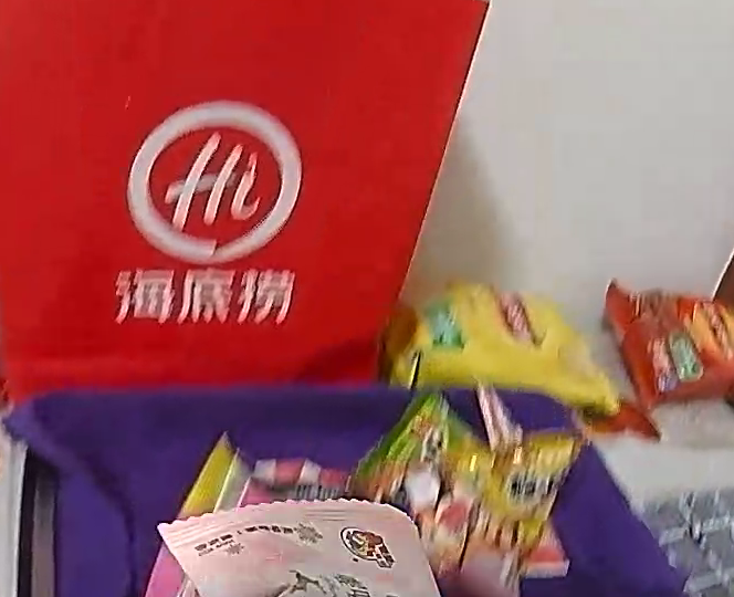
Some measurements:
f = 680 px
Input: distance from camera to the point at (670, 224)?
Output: 62.9 cm
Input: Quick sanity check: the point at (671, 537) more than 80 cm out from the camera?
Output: no
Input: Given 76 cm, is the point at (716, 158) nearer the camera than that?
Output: yes
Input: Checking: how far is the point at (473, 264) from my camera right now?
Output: 57.3 cm
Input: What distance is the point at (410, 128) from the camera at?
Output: 33.7 cm
